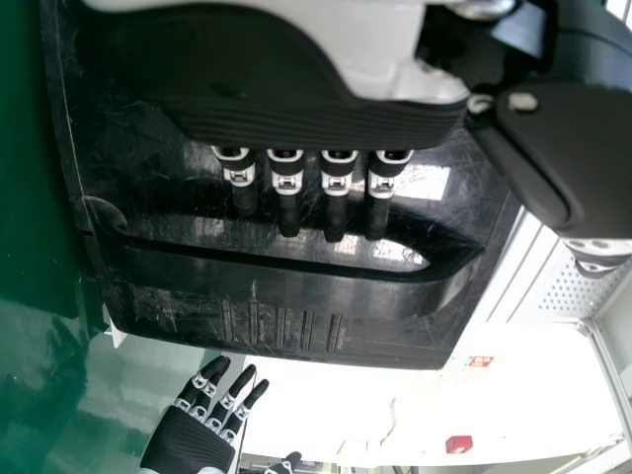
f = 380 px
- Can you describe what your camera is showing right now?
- A black and white robotic hand is over a large, scuffed black plastic object, with a second robotic hand, a bright white surface and a green area also in view.
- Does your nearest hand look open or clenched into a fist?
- It looks open, with its four visible fingers extended rather than clenched.
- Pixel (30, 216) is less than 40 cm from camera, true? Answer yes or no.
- Yes
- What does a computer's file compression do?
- It encodes a file's data so that it takes up less storage space.
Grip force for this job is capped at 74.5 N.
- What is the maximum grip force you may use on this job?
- The maximum grip force is 74.5 N.
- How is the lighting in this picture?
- The lighting is bright, with the white surface washed out and shiny reflections on the black plastic.
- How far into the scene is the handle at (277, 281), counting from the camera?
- 18.6 cm
